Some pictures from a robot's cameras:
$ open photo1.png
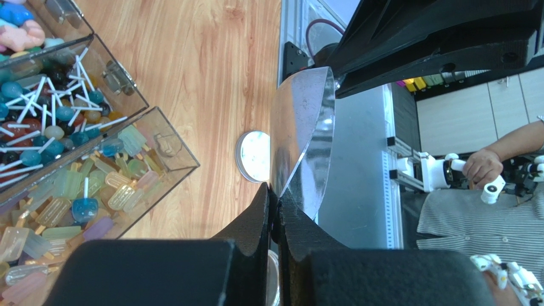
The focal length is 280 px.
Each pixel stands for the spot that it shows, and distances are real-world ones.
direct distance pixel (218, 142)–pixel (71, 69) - 19.7 cm
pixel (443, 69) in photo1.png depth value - 19.2 cm
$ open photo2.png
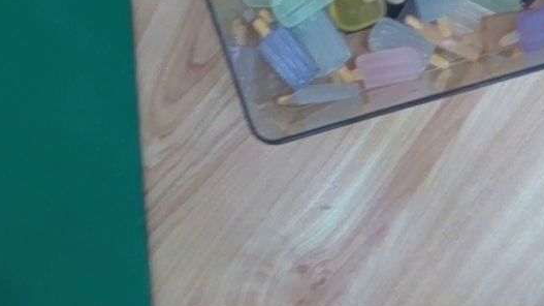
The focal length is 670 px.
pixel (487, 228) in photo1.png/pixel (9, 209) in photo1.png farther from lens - Pixel (487, 228) in photo1.png
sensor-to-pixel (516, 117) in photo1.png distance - 323.2 cm
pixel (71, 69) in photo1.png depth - 27.7 cm
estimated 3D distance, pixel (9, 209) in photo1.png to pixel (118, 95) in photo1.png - 13.8 cm
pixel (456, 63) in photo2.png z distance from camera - 28.1 cm
